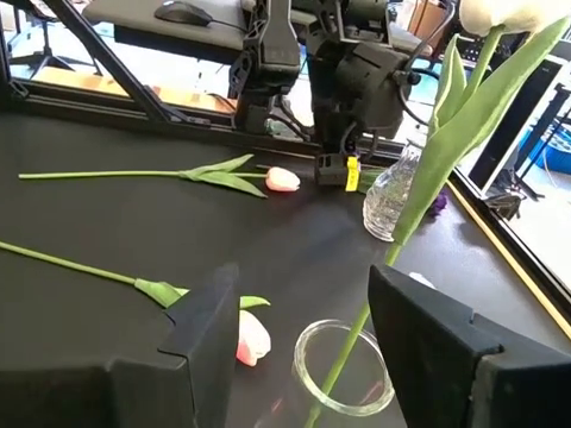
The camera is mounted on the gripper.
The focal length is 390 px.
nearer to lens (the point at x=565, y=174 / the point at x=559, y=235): point at x=559, y=235
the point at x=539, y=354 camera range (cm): 6.1
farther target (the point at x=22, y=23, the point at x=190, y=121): point at x=22, y=23
